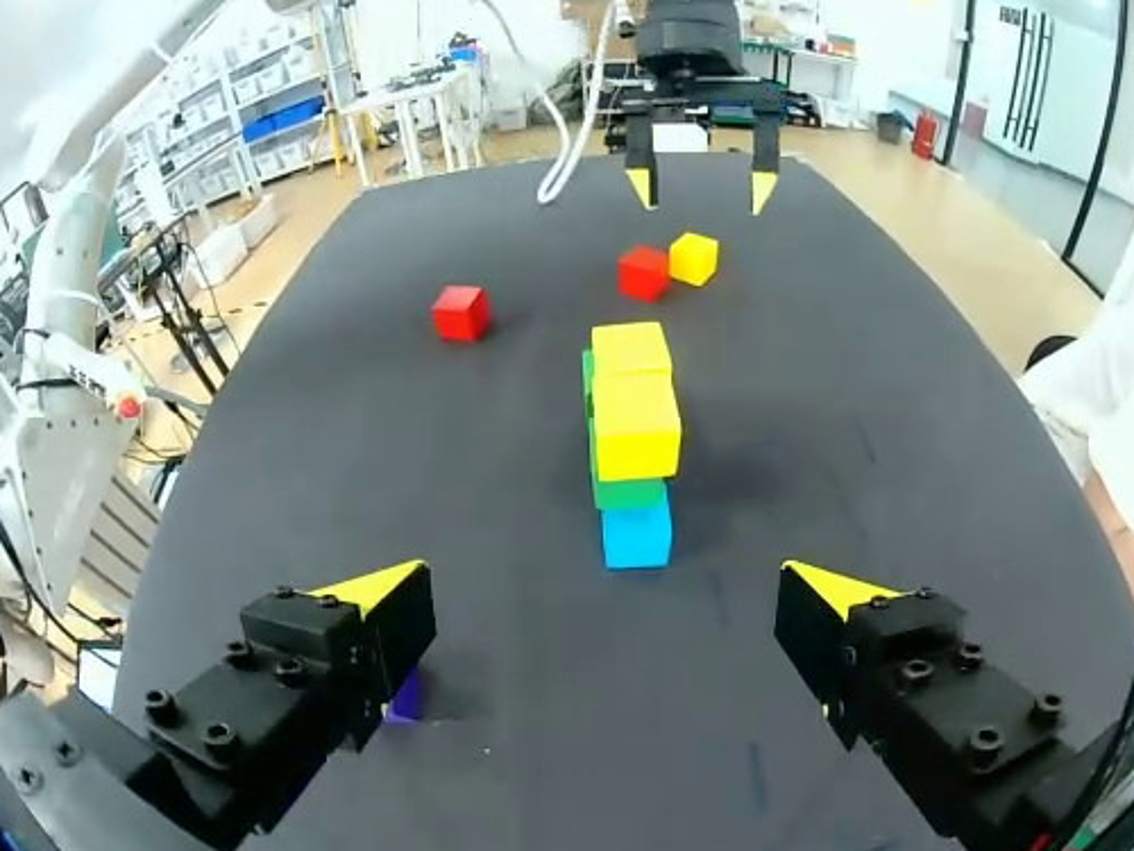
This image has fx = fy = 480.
the yellow cube located at column 636, row 407 physical width: 3 cm
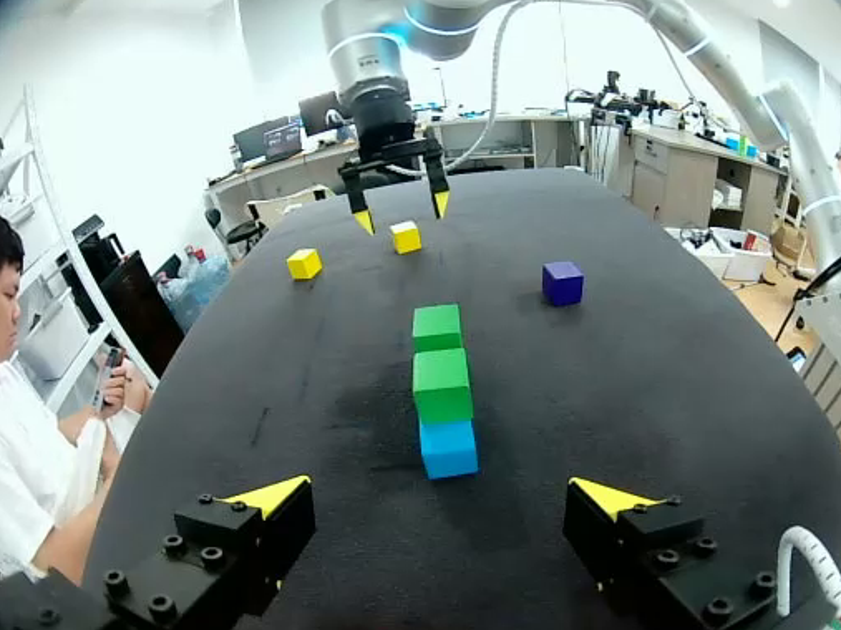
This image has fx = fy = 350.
the green cube located at column 442, row 397 physical width: 3 cm
